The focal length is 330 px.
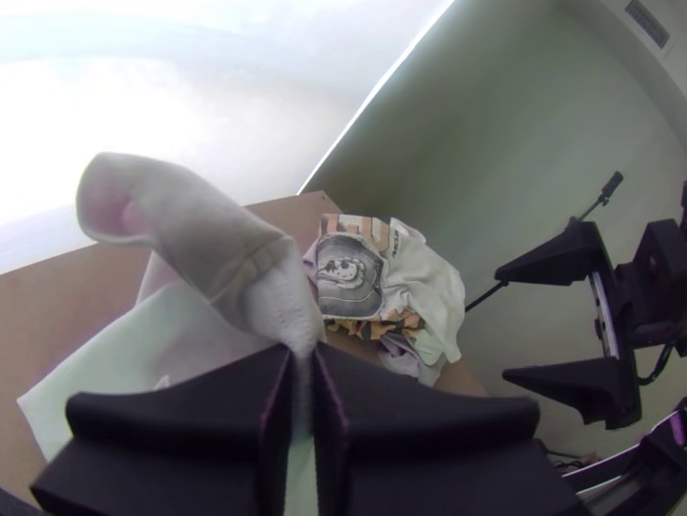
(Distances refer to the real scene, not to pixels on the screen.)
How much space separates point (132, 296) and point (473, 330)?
1738 millimetres

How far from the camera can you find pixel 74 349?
23.3 cm

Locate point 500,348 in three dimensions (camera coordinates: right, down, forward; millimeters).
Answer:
(893, 492, 1653)

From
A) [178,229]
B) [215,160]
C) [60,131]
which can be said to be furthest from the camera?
[215,160]

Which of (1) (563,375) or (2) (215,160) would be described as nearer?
(1) (563,375)

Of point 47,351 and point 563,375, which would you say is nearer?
point 563,375

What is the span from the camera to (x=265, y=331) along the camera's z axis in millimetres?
110

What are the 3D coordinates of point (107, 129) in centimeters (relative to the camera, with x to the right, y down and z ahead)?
(-37.6, -21.5, 40.4)

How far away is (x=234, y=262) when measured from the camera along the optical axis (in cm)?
11.0

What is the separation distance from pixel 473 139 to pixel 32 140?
5.164ft

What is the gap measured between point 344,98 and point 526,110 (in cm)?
92.8

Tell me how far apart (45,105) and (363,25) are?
63.8 centimetres

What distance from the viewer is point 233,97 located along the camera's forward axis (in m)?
0.562

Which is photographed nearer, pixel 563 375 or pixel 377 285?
pixel 563 375

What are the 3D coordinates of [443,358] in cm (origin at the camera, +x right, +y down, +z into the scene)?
(17.2, 16.8, 52.3)

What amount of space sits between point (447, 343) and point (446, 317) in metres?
0.041

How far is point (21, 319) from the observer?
204 millimetres

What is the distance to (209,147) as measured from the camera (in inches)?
25.09

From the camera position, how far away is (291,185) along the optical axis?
1047 mm

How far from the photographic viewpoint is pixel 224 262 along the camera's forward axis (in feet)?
0.360

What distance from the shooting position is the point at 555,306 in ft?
4.623

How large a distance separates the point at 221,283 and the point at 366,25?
73.1cm

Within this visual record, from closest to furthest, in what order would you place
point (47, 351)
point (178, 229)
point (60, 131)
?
1. point (178, 229)
2. point (47, 351)
3. point (60, 131)
